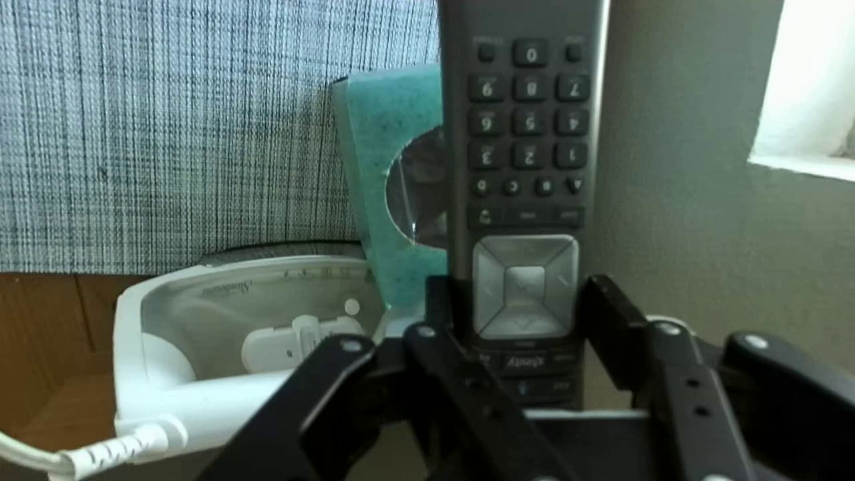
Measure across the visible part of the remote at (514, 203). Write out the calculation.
Actual size: about 4.5 cm
Opposite edges: (451, 203), (592, 203)
Size in the image = 592 - 451 = 141 px
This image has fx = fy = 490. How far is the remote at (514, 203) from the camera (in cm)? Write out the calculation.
Depth = focal length * actual size / size in the image = 490 * 4.5 / 141 = 15.6 cm
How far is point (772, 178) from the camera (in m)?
0.308
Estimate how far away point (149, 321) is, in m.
0.283
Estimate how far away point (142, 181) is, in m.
0.320
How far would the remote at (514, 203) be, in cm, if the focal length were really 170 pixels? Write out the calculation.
Depth = focal length * actual size / size in the image = 170 * 4.5 / 141 = 5.4 cm
